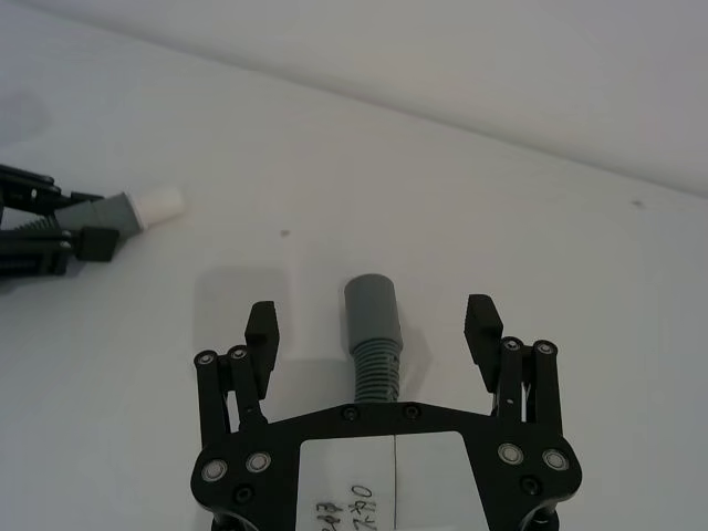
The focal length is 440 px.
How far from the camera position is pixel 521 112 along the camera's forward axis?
323 millimetres

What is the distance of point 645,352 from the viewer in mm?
249

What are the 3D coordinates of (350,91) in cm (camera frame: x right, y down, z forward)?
(-0.5, -13.8, 34.4)

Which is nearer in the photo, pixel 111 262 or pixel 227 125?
pixel 111 262

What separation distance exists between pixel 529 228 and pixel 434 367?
127mm

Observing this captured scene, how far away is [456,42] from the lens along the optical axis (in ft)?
0.96

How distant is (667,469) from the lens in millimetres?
213

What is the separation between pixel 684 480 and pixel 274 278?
0.23 m

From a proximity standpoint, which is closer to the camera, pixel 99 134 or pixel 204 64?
pixel 99 134

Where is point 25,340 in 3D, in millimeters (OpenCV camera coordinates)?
(-159, 36, 207)

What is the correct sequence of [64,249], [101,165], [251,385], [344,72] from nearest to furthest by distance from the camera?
[251,385]
[64,249]
[101,165]
[344,72]

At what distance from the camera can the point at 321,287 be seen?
0.24 metres

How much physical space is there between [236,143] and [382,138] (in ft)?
0.35

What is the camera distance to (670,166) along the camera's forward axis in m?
0.33

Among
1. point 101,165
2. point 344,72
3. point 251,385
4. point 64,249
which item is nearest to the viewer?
point 251,385

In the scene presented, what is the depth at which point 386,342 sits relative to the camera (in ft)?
0.65

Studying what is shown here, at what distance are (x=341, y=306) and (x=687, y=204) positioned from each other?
0.931 feet

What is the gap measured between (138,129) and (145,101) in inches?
1.26

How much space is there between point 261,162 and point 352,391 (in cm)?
16.6

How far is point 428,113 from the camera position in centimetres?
34.3

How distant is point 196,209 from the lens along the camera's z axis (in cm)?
26.4

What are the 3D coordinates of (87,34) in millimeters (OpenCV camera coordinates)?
(-217, -187, 348)

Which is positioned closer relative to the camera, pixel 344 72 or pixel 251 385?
pixel 251 385
